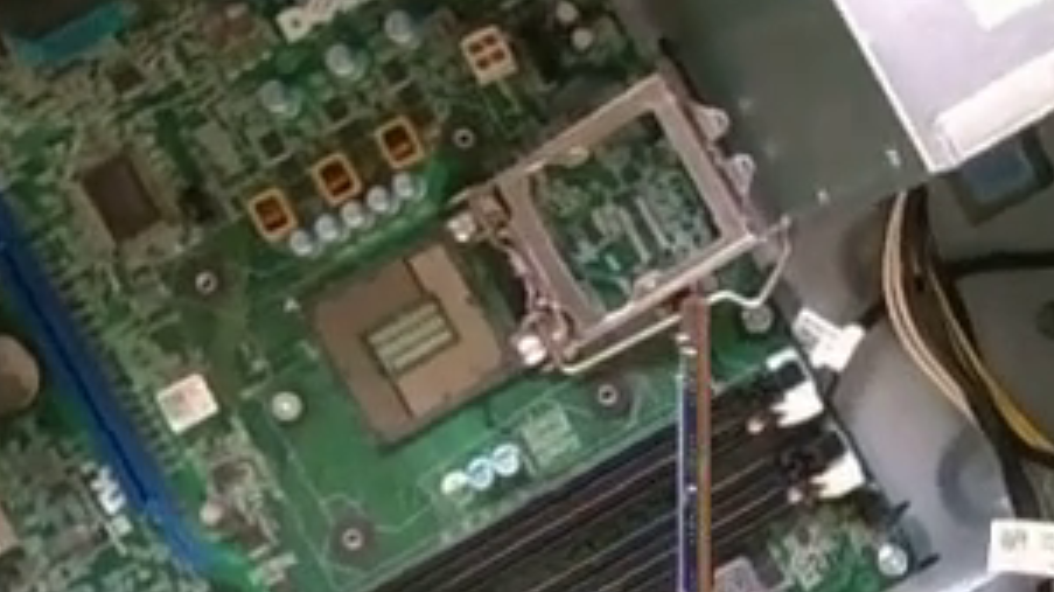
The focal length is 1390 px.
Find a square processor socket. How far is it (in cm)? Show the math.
Position in the image: (407, 338)
Endpoints: (371, 271), (451, 407)
Size in pixels = √((451 − 371)² + (407 − 271)²) = 158 px
Physical size ≈ 4.0 cm
Depth = focal length × physical size ÷ size in pixels = 1390 × 4.0 ÷ 158 = 35.2 cm
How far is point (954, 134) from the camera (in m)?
0.213
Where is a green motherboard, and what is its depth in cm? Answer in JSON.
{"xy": [299, 541], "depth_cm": 35.4}
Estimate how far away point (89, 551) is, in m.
0.352
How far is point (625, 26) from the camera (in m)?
0.356
